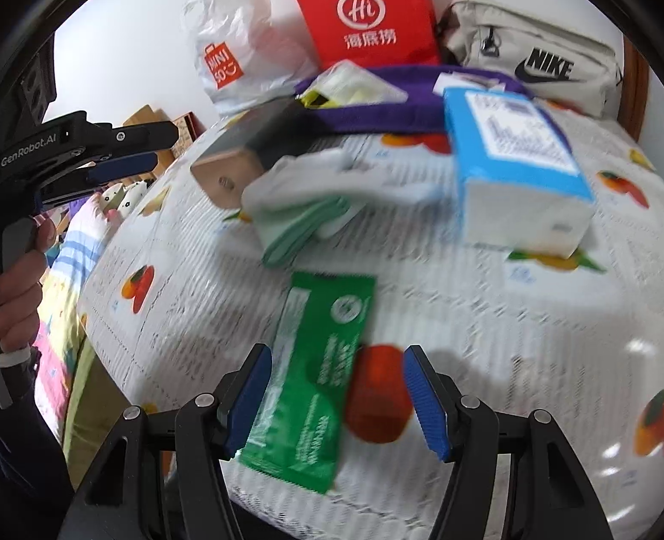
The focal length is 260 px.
What depth would a depth sensor at the camera report for pixel (505, 171)?

4.3 in.

What is the Euclidean distance between pixel (517, 153) and pixel (505, 171)?

0.9 in.

Work out how far pixel (434, 223) is from the camera's viewpoint.

6.8 in.

Report the depth value at pixel (350, 457).

4.1 in.

Estimate the real-world distance between pixel (350, 457) and pixel (434, 223).

6.1 in.

